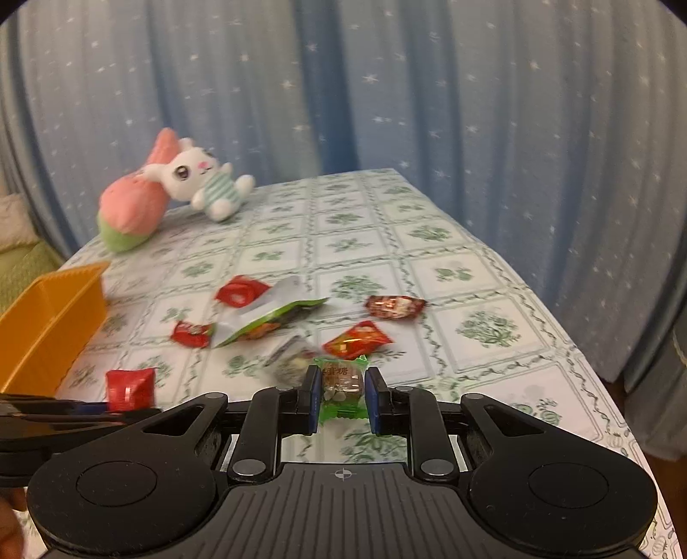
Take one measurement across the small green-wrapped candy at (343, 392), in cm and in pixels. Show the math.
Real size ~ 2.6 cm
Edges: (340, 359), (347, 418)
Size in pixels = sqrt((347 - 340)**2 + (418 - 359)**2) = 59 px
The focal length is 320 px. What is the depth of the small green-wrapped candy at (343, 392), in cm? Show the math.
Distance = focal length * real size / size in pixels = 320 * 2.6 / 59 = 14.1 cm
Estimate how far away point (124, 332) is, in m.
0.307
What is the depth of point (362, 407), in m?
0.129
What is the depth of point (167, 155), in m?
0.482
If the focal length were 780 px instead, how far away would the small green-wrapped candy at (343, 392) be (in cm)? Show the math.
Distance = focal length * real size / size in pixels = 780 * 2.6 / 59 = 34.4 cm
